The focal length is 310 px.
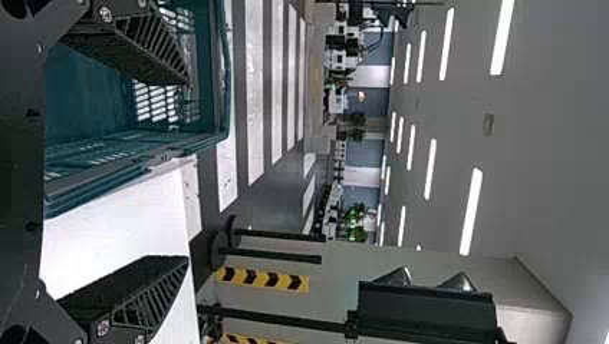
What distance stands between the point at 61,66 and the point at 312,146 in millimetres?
6505

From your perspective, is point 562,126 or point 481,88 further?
point 481,88

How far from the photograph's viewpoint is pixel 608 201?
196.4cm

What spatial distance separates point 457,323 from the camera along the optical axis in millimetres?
1640

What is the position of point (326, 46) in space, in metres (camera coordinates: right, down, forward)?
(0.612, -3.448, 8.614)

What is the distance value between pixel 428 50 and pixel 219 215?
6.50 meters

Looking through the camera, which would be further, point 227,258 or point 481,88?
point 481,88

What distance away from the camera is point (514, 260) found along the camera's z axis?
2.91 m

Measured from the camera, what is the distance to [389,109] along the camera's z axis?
1074.6 centimetres

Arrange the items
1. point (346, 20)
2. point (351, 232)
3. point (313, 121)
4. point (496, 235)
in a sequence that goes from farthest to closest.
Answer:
point (351, 232) → point (346, 20) → point (313, 121) → point (496, 235)

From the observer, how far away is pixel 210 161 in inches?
94.56

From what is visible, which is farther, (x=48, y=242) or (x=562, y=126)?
(x=562, y=126)

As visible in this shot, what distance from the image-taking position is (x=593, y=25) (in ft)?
7.16

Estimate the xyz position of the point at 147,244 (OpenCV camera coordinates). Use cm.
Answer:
(-27.1, 12.8, 53.3)

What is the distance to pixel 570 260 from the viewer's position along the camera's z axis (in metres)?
2.25

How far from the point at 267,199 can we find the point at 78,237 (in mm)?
3774

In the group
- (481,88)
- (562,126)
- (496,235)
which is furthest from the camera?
(481,88)

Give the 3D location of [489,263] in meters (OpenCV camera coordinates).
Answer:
(1.706, 0.859, 2.860)

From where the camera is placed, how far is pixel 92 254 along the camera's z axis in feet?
1.38

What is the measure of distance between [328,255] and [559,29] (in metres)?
2.75

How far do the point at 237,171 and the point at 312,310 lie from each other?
1409mm

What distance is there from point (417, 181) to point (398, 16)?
3699 mm

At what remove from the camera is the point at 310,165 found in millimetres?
7953
